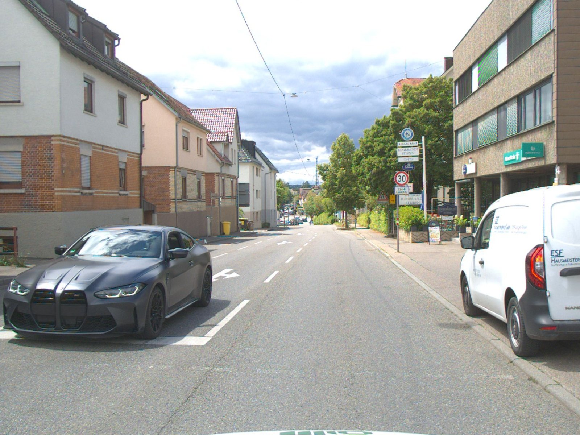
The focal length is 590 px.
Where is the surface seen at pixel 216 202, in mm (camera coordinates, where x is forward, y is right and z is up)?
(49868, -6291, 1257)

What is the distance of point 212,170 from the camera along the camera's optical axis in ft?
163

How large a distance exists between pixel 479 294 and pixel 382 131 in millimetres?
33761

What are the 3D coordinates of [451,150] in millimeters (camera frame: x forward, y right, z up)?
(42081, 11657, 4614)

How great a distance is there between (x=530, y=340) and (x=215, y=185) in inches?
1761

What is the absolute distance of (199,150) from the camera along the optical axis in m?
42.8

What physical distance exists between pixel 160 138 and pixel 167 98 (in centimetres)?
842

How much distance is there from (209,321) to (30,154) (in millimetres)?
15328

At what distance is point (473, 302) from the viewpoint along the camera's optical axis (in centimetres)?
908

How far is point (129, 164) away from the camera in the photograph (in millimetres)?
28381

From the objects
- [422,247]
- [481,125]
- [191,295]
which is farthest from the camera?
[481,125]

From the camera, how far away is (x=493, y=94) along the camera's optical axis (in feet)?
92.4

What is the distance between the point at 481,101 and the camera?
3034cm

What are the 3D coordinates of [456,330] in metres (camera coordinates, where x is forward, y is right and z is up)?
(8.28, 2.37, -1.53)

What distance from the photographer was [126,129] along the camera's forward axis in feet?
91.7

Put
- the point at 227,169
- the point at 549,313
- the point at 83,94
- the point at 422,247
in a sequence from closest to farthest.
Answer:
the point at 549,313, the point at 83,94, the point at 422,247, the point at 227,169

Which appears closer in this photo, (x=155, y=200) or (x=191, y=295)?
(x=191, y=295)

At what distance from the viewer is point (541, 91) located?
2230 centimetres

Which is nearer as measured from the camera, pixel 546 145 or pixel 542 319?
pixel 542 319

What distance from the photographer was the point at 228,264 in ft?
65.2

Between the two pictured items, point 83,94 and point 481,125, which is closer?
point 83,94

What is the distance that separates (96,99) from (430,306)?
61.3 feet

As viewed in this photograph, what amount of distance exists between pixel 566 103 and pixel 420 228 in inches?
505
